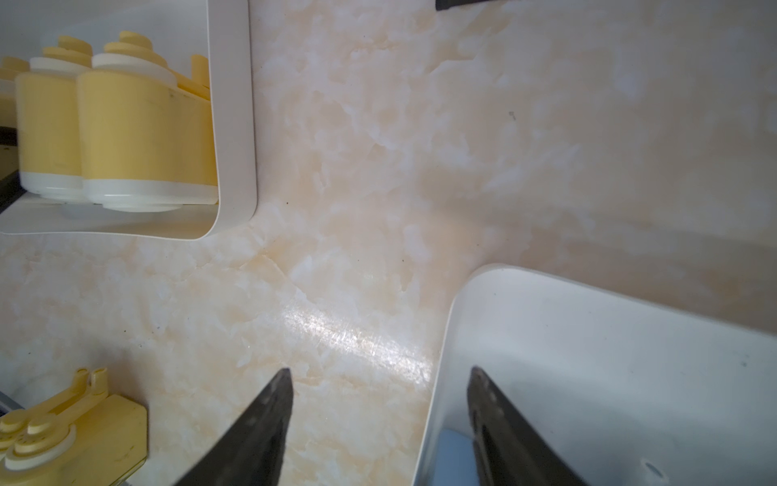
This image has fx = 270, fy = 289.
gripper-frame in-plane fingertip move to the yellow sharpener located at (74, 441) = left 10 in, down 6 in
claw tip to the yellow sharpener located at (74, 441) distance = 12 in
